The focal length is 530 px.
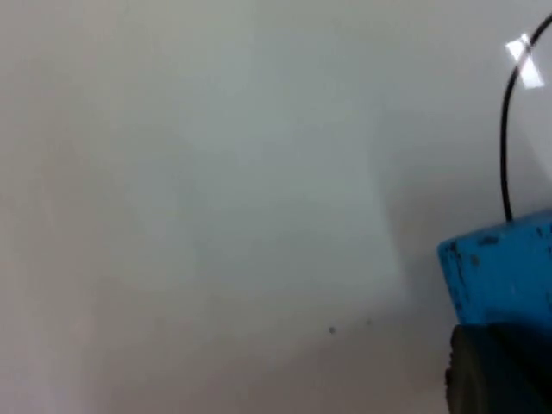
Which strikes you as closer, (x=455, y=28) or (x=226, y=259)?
(x=226, y=259)

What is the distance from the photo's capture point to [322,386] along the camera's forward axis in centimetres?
13.2

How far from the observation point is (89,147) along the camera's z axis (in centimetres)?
12.4

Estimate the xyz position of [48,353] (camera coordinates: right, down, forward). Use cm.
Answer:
(-4.9, 2.9, 11.4)

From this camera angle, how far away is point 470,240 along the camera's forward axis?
5.42 inches

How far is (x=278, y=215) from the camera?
0.446 feet

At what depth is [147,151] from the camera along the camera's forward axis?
128 millimetres

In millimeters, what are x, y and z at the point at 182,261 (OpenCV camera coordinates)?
(-23, 11, 126)

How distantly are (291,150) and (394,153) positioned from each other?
31 mm

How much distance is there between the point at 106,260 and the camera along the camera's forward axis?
0.121m

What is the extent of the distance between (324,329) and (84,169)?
2.75 inches

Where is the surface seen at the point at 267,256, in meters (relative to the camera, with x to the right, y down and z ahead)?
(-0.003, 0.010, 0.133)

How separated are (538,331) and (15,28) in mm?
133

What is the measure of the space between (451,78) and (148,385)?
12.2 cm

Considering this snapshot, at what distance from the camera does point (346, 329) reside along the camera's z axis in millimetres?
136

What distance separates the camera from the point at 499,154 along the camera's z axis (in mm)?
162

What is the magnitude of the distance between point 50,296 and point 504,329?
0.321 feet

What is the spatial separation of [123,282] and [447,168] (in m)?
0.096

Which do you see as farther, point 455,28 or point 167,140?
point 455,28

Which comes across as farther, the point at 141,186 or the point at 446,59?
the point at 446,59

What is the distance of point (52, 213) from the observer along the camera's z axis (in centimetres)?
11.9
